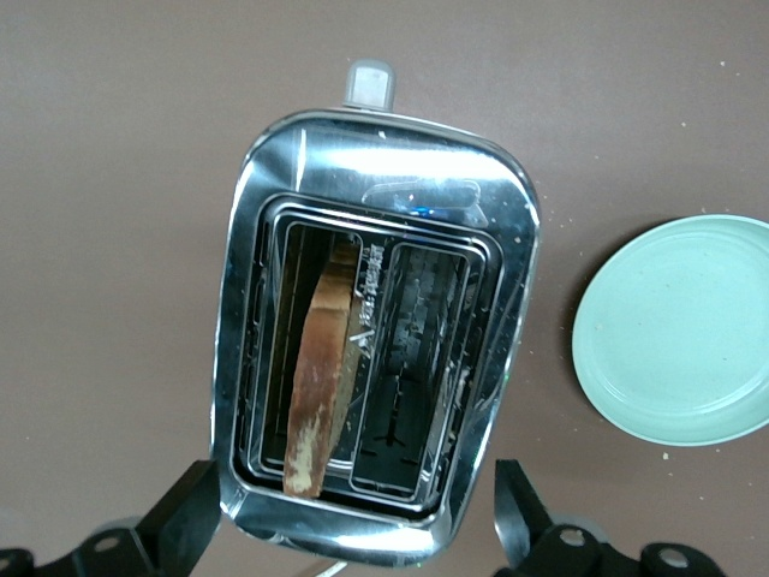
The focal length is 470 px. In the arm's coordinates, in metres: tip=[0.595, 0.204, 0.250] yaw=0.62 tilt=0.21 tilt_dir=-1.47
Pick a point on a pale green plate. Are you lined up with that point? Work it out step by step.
Pale green plate: pixel (671, 341)
Going straight down, the gripper lands at: (391, 346)
Error right in the image ≈ 0.227 m
Error up in the image ≈ -0.049 m
Image right, in the arm's axes = (cos(yaw), sin(yaw)) = (cos(0.62), sin(0.62)) = (0.814, 0.581)
Image up, in the arm's axes = (-sin(yaw), cos(yaw)) = (-0.581, 0.814)
Move = error right × image right + error up × image up = 0.227 × (0.814, 0.581) + (-0.049) × (-0.581, 0.814) = (0.213, 0.092) m
Goal = tip + move = (0.595, 0.204) + (0.213, 0.092) = (0.808, 0.296) m
Length of the move = √(0.213² + 0.092²) = 0.232 m
Lined up (within 0.02 m)? 0.232 ≥ 0.02, so no
